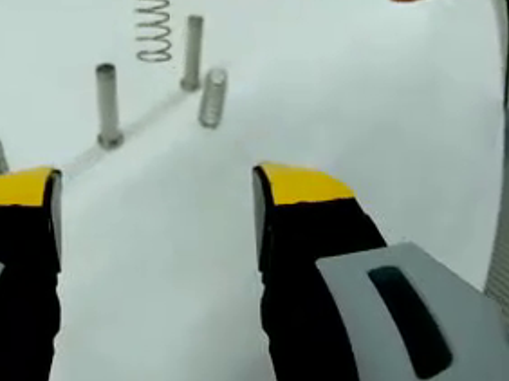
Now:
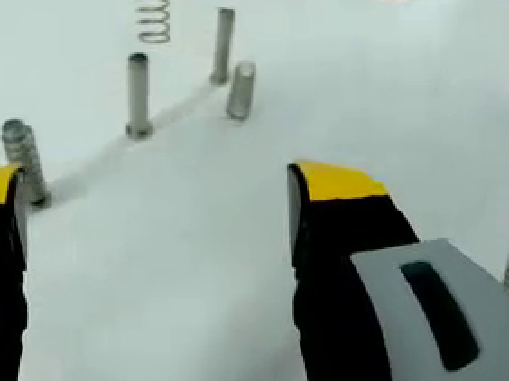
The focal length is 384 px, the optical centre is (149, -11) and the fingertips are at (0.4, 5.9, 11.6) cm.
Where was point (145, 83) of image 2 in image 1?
[113, 93]
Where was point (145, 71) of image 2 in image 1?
[113, 81]
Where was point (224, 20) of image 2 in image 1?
[193, 28]
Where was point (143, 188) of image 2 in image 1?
[117, 198]
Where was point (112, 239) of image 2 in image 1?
[86, 249]
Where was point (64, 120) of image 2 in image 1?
[36, 130]
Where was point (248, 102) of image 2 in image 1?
[219, 109]
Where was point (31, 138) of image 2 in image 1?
[0, 150]
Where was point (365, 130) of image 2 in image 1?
[338, 134]
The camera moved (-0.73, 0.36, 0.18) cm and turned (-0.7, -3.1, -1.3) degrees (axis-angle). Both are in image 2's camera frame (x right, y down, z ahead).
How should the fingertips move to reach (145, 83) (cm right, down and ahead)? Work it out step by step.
Match in image 1: (113, 93)
Lens distortion: too large to triangulate
Depth by eye: about 21.1 cm
Right of the camera: about -0.3 cm
Down from the camera: about 5.3 cm
From the fingertips = (right, down, depth) - fingertips = (-0.3, 5.3, 21.1) - (0.4, 5.9, 11.6) = (-0.7, -0.6, 9.5) cm
Between the fingers? no
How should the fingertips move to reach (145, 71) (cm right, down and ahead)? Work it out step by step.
Match in image 1: (113, 81)
Lens distortion: small
Without the rotation = (113, 81) rotated by (0.7, 3.1, 1.3) degrees = (132, 75)
Parallax in x = 132 - 145 = -13 px
Pixels from centre = 132 - 149 = -17 px
Depth = (focal length * move right - pixels from centre * move ahead) / parallax = (384 * (-0.73) - (-17) * 0.18) / (-13) = (-280.32 - (-3.06)) / (-13) = -277.26 / (-13) = 21.3 cm
Right of the camera = (x - centre x) * depth / focal length = (145 - 149) * 21.3 / 384 = -0.2 cm
Down from the camera = (y - centre y) * depth / focal length = (71 - (-11)) * 21.3 / 384 = 4.5 cm
From the fingertips = (right, down, depth) - fingertips = (-0.2, 4.5, 21.3) - (0.4, 5.9, 11.6) = (-0.6, -1.4, 9.7) cm
Between the fingers? no
